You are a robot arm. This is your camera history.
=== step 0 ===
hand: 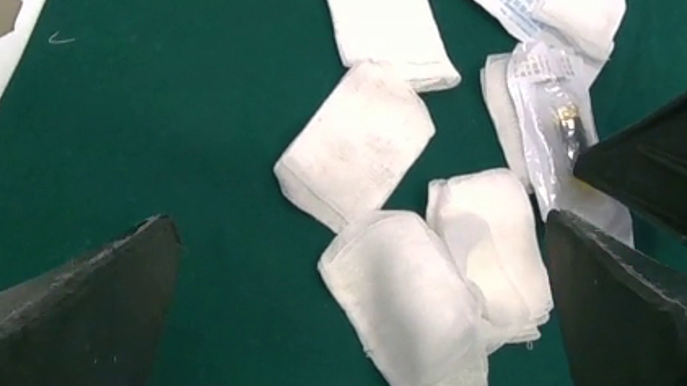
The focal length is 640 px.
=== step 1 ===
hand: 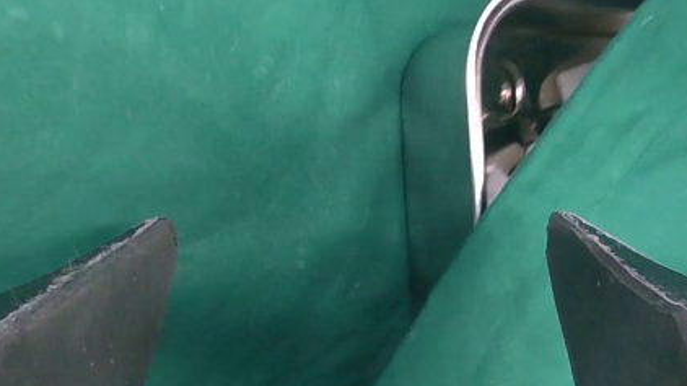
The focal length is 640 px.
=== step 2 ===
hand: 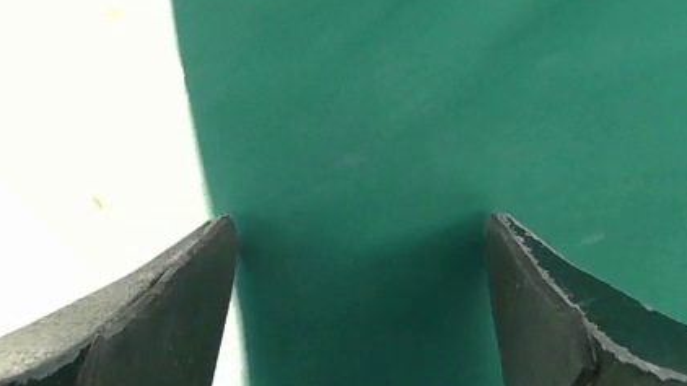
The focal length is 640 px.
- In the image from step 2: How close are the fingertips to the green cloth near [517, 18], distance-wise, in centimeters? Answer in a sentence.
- The distance separating the green cloth near [517, 18] from the fingertips is 8.0 cm.
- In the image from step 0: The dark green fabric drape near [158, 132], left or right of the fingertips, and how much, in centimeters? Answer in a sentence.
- The left/right displacement of the dark green fabric drape near [158, 132] relative to the tool tip is 8.3 cm to the left.
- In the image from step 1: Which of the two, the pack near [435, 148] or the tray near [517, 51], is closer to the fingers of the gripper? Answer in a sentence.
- Measured against the pack near [435, 148] and the tray near [517, 51], the gripper tips sit closer to the pack.
